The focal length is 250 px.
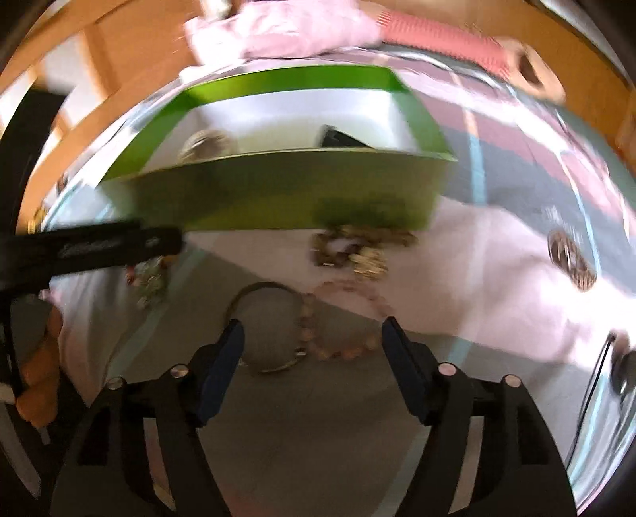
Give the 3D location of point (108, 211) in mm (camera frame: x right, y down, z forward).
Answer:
(-268, -62, 231)

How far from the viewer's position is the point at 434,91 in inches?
13.39

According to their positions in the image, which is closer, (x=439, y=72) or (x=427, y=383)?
(x=427, y=383)

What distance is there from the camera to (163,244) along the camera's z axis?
13.0cm

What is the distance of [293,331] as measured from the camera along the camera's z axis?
0.488 ft

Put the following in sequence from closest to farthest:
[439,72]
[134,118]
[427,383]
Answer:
[427,383] → [134,118] → [439,72]

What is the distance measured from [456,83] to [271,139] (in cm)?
48.6

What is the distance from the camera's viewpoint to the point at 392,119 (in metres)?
0.255

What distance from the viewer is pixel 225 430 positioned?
0.116 metres

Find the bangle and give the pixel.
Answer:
[266,330]

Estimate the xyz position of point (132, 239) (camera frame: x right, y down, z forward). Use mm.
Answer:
(-83, -9, 90)

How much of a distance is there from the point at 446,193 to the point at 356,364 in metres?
0.171

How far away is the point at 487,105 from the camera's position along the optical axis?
1.065 ft

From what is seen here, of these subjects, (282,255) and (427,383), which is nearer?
(427,383)

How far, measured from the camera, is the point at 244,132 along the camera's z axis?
0.901 ft

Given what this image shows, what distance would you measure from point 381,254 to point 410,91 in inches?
6.16

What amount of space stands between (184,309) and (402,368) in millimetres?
150

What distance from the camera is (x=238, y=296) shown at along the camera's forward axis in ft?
0.534
